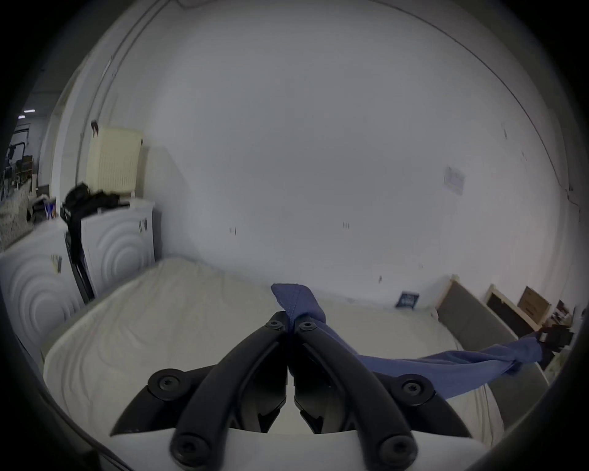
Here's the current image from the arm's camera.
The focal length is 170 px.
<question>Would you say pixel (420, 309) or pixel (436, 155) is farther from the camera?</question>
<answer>Pixel (420, 309).</answer>
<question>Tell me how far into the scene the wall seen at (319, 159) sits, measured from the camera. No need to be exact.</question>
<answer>0.86 meters.</answer>
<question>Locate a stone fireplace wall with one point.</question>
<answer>I can't see the stone fireplace wall here.</answer>
